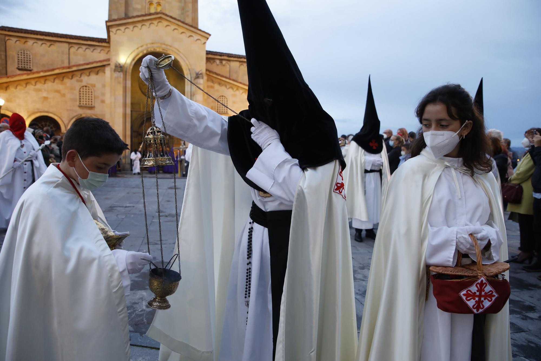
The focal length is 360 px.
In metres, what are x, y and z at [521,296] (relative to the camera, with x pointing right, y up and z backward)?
(2.95, -1.36, -4.22)

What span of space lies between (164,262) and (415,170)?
386 centimetres

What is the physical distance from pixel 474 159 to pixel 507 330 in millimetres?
1008

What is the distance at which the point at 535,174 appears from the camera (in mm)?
5082

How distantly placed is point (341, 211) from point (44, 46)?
2851cm

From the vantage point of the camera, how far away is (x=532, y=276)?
4.96 metres

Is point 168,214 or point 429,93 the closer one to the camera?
point 429,93

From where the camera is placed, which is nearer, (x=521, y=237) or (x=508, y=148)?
(x=521, y=237)

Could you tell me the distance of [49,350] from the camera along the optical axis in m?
1.66

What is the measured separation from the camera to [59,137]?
491 inches

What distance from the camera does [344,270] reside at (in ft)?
6.94

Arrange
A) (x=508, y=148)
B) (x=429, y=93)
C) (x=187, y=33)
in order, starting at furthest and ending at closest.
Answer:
(x=187, y=33), (x=508, y=148), (x=429, y=93)

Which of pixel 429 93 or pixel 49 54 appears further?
pixel 49 54

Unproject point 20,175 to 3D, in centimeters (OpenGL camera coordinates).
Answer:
(-464, 10, -667)

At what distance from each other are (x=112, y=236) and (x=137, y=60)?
75.0 feet

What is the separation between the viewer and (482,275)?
1.75m

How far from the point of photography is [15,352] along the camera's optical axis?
5.24 feet

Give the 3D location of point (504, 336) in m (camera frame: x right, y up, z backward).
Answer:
(1.35, -0.89, -2.06)

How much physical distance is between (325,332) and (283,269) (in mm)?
421

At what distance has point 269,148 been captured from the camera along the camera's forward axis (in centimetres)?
201

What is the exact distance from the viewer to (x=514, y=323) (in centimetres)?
352

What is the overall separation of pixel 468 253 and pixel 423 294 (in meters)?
0.33

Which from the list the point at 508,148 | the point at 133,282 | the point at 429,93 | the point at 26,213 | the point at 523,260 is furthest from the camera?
the point at 508,148
